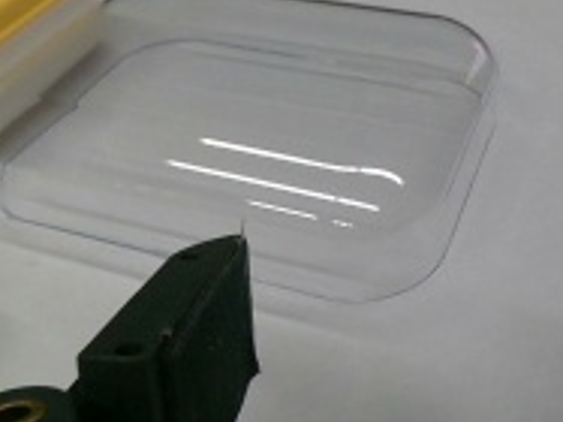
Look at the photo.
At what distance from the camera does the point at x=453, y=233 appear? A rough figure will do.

16 cm

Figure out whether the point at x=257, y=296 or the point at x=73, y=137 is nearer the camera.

the point at x=257, y=296

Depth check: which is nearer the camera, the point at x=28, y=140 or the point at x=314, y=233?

the point at x=314, y=233

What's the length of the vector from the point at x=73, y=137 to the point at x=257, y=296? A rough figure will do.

9 cm

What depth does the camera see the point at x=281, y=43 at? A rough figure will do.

24 cm

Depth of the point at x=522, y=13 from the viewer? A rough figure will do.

24 cm

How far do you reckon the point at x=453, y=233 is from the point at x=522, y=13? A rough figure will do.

12 cm

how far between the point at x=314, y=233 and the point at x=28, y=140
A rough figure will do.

10 cm

